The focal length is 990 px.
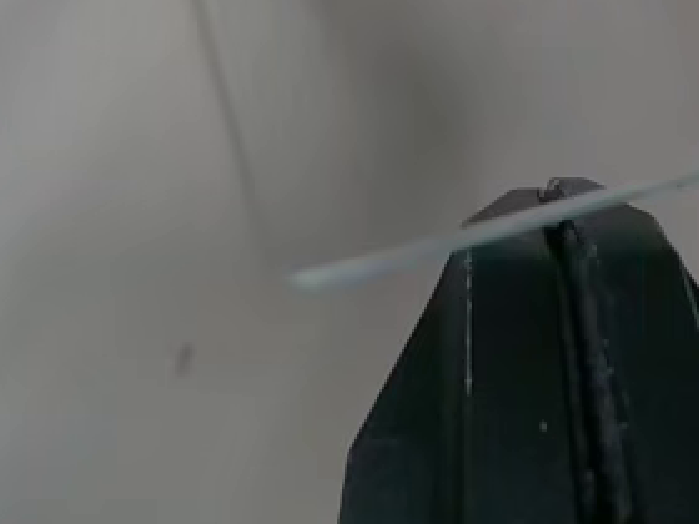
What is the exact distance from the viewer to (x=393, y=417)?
0.223 feet

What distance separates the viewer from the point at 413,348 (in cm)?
7.3

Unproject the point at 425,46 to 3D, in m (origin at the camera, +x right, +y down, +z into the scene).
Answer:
(0.010, -0.027, 0.124)

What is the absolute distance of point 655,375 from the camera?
0.065 meters

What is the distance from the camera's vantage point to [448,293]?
0.247ft

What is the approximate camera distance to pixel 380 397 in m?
0.071

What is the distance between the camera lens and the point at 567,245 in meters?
0.077

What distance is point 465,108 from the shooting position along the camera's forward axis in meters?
0.122

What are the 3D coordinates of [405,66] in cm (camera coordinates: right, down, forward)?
(0.7, -2.4, 12.1)

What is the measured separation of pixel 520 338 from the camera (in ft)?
0.227

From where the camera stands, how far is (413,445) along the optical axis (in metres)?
0.065
